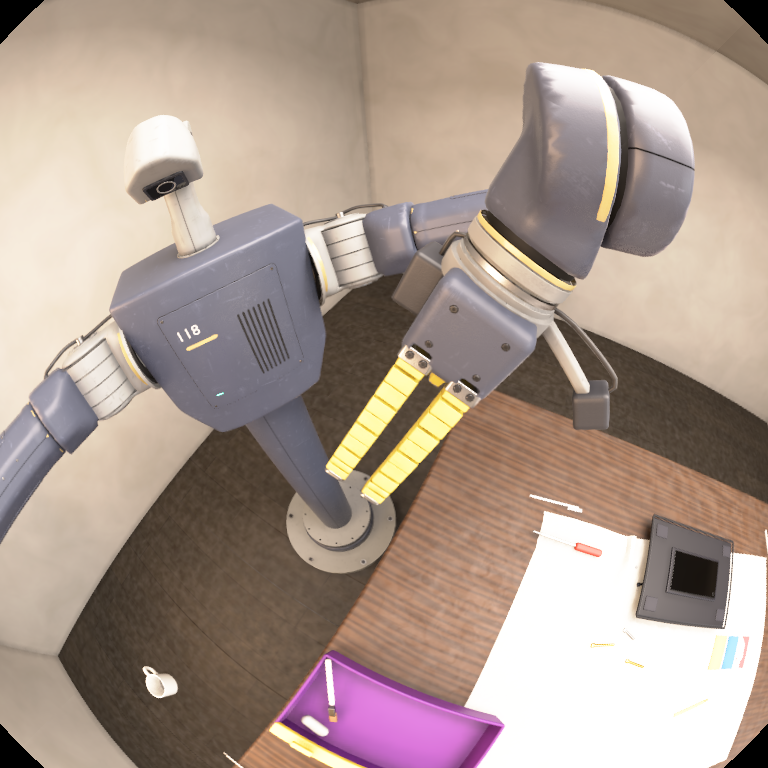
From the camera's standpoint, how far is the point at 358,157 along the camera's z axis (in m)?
2.023

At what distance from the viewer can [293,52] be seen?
101.5 cm

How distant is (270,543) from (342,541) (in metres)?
0.419

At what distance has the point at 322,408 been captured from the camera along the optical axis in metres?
1.873

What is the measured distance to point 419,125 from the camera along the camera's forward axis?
1.742 meters

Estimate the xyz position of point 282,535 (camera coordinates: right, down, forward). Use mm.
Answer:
(-508, 759, 1364)

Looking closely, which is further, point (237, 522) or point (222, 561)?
point (237, 522)

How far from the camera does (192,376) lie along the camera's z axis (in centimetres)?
40.4

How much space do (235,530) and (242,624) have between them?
506mm

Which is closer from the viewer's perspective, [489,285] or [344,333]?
[489,285]

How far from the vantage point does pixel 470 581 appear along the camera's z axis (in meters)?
0.615

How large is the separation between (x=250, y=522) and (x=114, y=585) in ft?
3.580

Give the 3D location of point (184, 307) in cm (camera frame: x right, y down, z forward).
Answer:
(-25.5, -9.8, 33.0)

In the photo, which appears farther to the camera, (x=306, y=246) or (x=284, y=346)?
(x=284, y=346)

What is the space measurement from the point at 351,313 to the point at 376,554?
1844 mm

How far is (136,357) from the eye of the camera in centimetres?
34.2

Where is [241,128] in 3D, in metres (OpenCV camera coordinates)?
(-0.751, -1.346, 1.109)

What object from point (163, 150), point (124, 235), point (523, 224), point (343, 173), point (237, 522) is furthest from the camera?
point (343, 173)

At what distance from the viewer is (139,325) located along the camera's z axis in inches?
12.35

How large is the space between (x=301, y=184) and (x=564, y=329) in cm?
230.2

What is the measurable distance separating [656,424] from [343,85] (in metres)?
3.331

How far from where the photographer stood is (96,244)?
0.779 metres

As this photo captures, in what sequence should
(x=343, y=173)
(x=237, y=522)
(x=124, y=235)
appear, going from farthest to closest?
(x=343, y=173), (x=237, y=522), (x=124, y=235)
